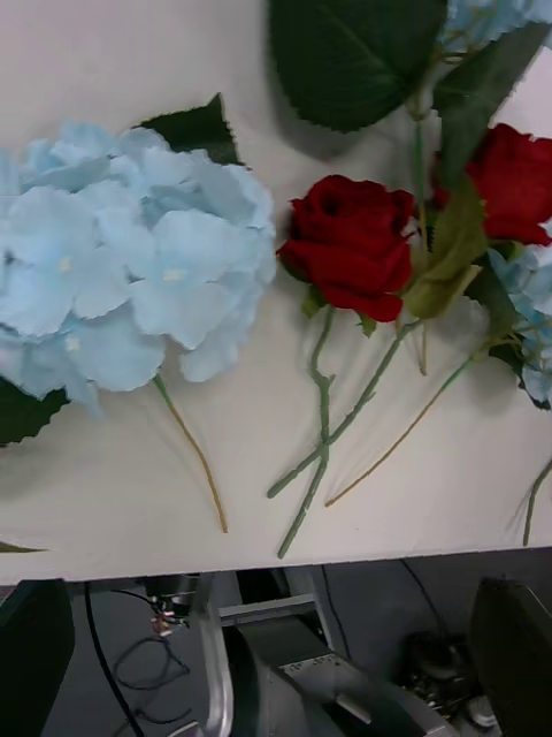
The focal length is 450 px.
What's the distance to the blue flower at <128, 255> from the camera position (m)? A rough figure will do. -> About 0.17 m.
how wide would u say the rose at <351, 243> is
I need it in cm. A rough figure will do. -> That'd be about 8 cm.
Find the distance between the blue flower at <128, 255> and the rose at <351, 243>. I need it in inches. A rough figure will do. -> It's about 5 in.
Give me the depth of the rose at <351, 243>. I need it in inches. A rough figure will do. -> Somewhere near 10 in.
